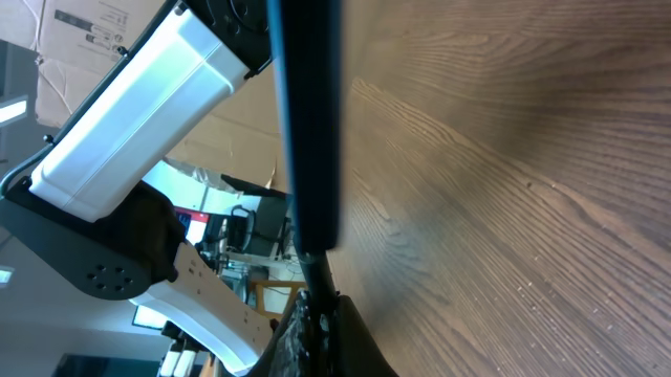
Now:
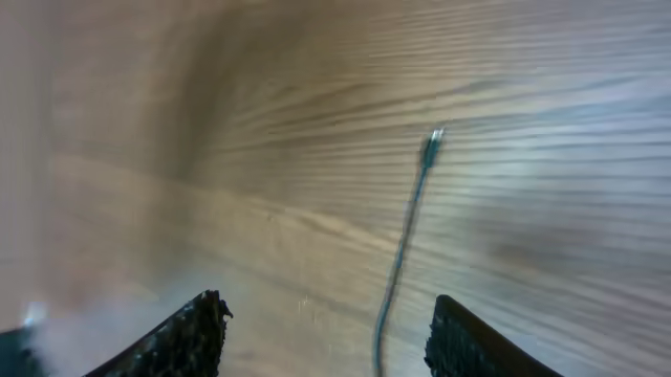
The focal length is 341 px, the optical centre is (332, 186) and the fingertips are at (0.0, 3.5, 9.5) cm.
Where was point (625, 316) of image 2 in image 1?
out of view
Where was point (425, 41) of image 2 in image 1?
out of view
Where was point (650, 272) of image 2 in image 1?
out of view
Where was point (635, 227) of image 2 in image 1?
out of view
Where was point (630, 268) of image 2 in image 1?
out of view
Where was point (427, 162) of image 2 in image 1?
out of view
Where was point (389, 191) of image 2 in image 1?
out of view
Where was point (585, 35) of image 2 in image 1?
out of view
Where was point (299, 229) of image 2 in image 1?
[561, 210]
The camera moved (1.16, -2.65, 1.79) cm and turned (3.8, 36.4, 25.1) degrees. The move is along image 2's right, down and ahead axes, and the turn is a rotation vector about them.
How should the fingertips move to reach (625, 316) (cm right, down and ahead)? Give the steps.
In image 1: out of view, so can't triangulate
Depth by eye: about 19.5 cm
Right of the camera: about 17.0 cm
Down from the camera: about 7.5 cm
From the fingertips = (right, down, depth) - fingertips = (17.0, 7.5, 19.5) - (0.0, 3.5, 9.5) = (17.0, 4.0, 10.0) cm
Between the fingers? no
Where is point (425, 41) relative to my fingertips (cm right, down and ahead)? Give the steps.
In image 1: out of view, so can't triangulate
Depth by eye: about 26.1 cm
Right of the camera = (x - centre x) * depth / focal length = (425 - 332) * 26.1 / 341 = 7.1 cm
Down from the camera = (y - centre y) * depth / focal length = (41 - 186) * 26.1 / 341 = -11.1 cm
From the fingertips = (right, down, depth) - fingertips = (7.1, -11.1, 26.1) - (0.0, 3.5, 9.5) = (7.1, -14.6, 16.6) cm
Between the fingers? no
